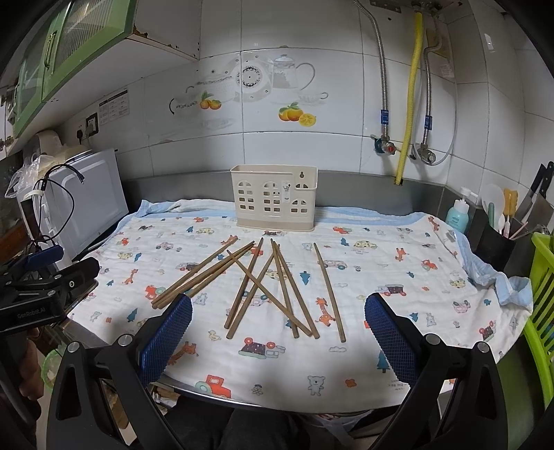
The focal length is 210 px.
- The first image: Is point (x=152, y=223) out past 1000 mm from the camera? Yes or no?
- No.
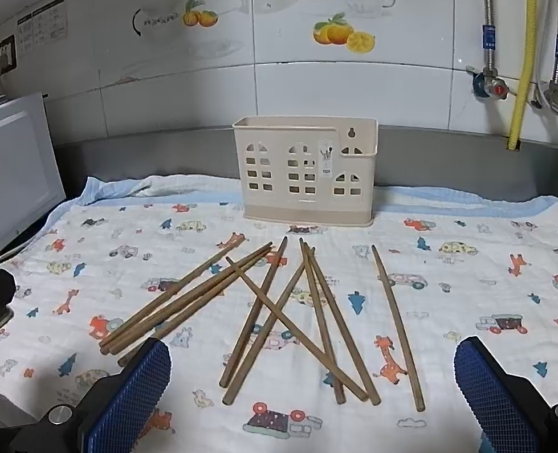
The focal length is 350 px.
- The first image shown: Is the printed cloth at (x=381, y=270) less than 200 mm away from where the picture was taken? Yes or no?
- No.
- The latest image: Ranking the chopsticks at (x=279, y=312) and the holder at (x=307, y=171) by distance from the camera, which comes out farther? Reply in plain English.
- Of the pair the chopsticks at (x=279, y=312) and the holder at (x=307, y=171), the one farther out is the holder.
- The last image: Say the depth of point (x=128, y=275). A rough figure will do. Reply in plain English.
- The distance from the camera to point (x=128, y=275) is 422 mm.
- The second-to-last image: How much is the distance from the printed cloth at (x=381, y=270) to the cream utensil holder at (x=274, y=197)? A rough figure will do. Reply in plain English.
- Straight-line distance, the printed cloth at (x=381, y=270) to the cream utensil holder at (x=274, y=197): 276 mm.
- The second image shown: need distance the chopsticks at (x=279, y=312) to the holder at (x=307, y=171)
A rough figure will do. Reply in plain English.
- Measured point to point, the chopsticks at (x=279, y=312) and the holder at (x=307, y=171) are 205 mm apart.
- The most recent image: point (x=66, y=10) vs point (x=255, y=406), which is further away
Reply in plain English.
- In terms of distance to the camera, between point (x=66, y=10) and point (x=255, y=406) the larger belongs to point (x=66, y=10).
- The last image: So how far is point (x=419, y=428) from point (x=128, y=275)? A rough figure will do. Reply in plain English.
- A string stretched from point (x=419, y=428) to point (x=128, y=275) would measure 373 mm.
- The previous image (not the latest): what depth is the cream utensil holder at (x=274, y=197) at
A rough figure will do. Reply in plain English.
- From the lens, the cream utensil holder at (x=274, y=197) is about 472 mm away.
